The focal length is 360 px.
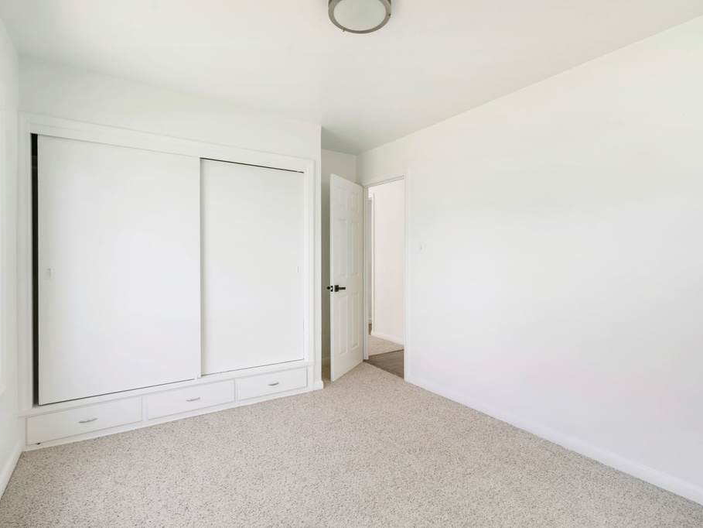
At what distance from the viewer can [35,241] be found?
7.71ft

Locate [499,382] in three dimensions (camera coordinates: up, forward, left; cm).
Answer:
(-93, 290, -117)

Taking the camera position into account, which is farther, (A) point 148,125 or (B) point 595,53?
(A) point 148,125

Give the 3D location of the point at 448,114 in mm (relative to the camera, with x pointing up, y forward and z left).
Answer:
(1298, 3171, -838)

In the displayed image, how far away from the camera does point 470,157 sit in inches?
122

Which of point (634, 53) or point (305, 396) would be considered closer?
point (634, 53)

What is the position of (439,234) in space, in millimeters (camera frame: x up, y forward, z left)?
(268, 3385, -817)

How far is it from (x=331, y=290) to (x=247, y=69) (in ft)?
6.76

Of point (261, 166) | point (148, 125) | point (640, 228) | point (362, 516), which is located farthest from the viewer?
point (261, 166)

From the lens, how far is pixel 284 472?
212 cm

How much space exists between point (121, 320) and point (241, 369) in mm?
1016

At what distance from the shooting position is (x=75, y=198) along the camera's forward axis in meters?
2.42

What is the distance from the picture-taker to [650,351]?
2.10m

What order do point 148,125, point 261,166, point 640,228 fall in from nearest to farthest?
point 640,228 → point 148,125 → point 261,166

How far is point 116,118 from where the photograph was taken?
2.55 m

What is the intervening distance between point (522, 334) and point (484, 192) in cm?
116

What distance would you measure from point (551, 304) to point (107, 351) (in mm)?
3124

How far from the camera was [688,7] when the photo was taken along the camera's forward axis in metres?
1.83

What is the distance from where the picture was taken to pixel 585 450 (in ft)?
7.74

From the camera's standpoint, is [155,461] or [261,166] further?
[261,166]

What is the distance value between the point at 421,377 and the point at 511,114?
246 cm

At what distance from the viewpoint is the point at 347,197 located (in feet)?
12.8

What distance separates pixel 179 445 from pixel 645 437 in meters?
2.87
